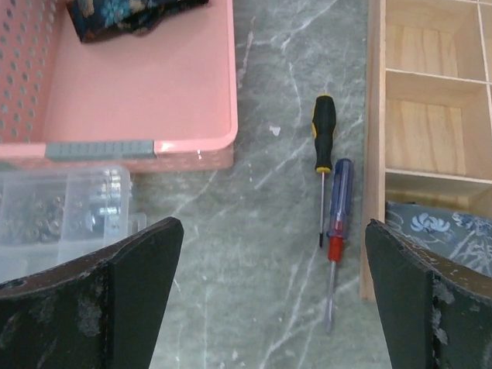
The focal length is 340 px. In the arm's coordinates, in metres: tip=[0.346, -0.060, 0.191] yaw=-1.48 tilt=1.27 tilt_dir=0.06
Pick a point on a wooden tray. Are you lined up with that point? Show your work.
Wooden tray: pixel (490, 140)
Where the gripper would land if lowered straight down: (263, 274)
Offset right in the image ≈ 0.215 m
Offset up in the image ≈ 0.123 m
Image right, in the arm's axes = (cos(yaw), sin(yaw)) = (cos(-1.48), sin(-1.48)) = (0.091, -0.996)
Image up, in the arm's axes = (-sin(yaw), cos(yaw)) = (0.996, 0.091)
Move = offset right × image right + offset up × image up = 0.215 × (0.091, -0.996) + 0.123 × (0.996, 0.091) = (0.142, -0.203) m
New position = tip + move = (0.346, -0.060) + (0.142, -0.203) = (0.488, -0.263) m
Length of the move = √(0.142² + (-0.203)²) = 0.248 m
Lined up (within 0.02 m)? 0.248 ≥ 0.02, so no
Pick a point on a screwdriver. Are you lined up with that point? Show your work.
Screwdriver: pixel (324, 113)
Where the gripper would land if lowered straight down: (263, 274)
Offset right in the image ≈ 0.057 m
Offset up in the image ≈ 0.159 m
Image right, in the arm's axes = (cos(yaw), sin(yaw)) = (cos(-1.48), sin(-1.48)) = (0.091, -0.996)
Image up, in the arm's axes = (-sin(yaw), cos(yaw)) = (0.996, 0.091)
Move = offset right × image right + offset up × image up = 0.057 × (0.091, -0.996) + 0.159 × (0.996, 0.091) = (0.164, -0.042) m
New position = tip + move = (0.346, -0.060) + (0.164, -0.042) = (0.510, -0.102) m
Length of the move = √(0.164² + (-0.042)²) = 0.169 m
Lined up (within 0.02 m)? 0.169 ≥ 0.02, so no
